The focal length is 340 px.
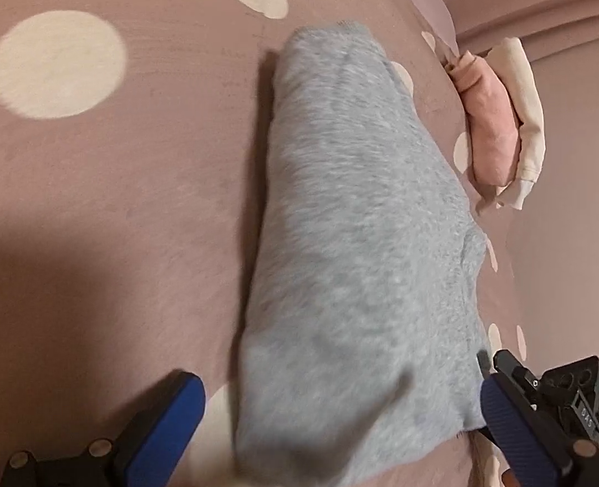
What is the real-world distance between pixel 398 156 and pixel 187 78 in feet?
0.374

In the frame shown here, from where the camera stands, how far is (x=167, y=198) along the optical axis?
122 millimetres

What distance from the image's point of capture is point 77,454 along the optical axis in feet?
0.219

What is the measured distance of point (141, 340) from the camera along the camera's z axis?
9.6 centimetres

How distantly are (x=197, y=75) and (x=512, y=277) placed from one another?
687mm

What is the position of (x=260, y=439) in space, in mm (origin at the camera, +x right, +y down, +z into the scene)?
(-16, 67, 104)

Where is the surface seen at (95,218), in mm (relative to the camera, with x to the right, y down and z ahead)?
(-68, -10, 98)

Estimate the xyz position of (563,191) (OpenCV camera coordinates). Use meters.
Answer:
(0.886, -0.208, 0.899)

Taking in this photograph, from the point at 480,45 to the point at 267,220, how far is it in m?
1.438

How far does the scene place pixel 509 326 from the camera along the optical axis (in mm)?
472

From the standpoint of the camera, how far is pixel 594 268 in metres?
0.763

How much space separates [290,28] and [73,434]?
29.4cm

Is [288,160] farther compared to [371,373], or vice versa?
[288,160]

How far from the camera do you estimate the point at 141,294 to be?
10.2 centimetres

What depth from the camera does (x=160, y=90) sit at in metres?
0.132

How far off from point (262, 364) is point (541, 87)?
1.524 metres

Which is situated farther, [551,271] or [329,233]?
[551,271]

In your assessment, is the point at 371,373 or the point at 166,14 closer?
the point at 371,373

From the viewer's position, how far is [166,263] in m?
0.113

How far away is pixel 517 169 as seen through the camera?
452mm

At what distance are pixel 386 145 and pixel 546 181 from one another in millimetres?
1144

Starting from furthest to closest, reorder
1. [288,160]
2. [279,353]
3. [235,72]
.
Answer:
[235,72] > [288,160] > [279,353]

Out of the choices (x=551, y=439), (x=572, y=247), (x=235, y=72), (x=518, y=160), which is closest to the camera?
(x=551, y=439)
